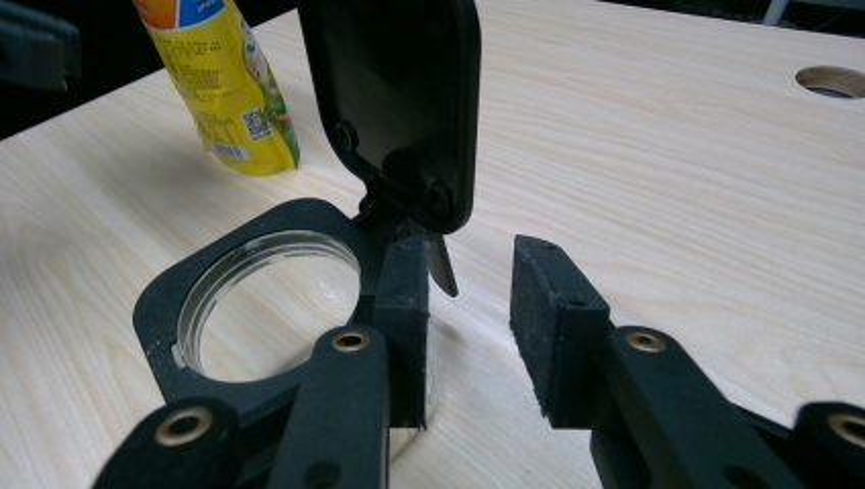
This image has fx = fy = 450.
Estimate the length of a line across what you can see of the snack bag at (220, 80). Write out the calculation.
Physical span: about 5.8 cm
Opposite edges: (184, 99), (264, 59)
Span in the image = sqrt((264 - 184)^2 + (99 - 59)^2) = 89 px
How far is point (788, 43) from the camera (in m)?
0.376
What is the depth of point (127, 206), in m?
0.310
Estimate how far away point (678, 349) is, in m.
0.070
